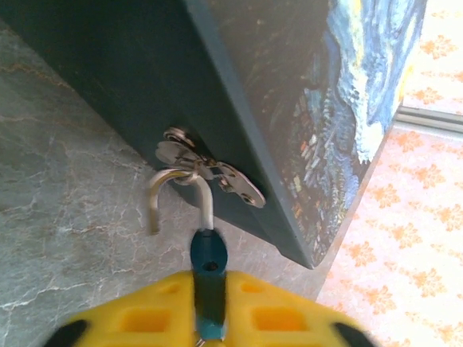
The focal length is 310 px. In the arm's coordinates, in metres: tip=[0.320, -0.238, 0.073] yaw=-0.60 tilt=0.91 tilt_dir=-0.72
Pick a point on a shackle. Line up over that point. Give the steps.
Shackle: at (168, 189)
Spot straight below the gripper: (209, 288)
Gap right in the image ≈ 0.042 m, after correcting for the viewing angle (in raw pixels, the point is left of the landing spot)
Gap up in the image ≈ -0.012 m, after correcting for the viewing angle (in raw pixels, the point is above the landing spot)
Image right, in the arm's axes = (cos(yaw), sin(yaw)) = (cos(-0.60), sin(-0.60)) = (0.825, -0.565)
Image up, in the arm's axes = (-sin(yaw), cos(yaw)) = (0.565, 0.825)
Move = gap right · image right + gap up · image up = 0.042 · (0.825, -0.565) + (-0.012) · (0.565, 0.825) = (0.028, -0.034) m
Target = tip + move = (0.320, -0.238) + (0.028, -0.034) = (0.348, -0.272) m
Length of the move = √(0.028² + (-0.034)²) = 0.044 m
Lined up already (within 0.02 m)? 0.044 ≥ 0.02, so no
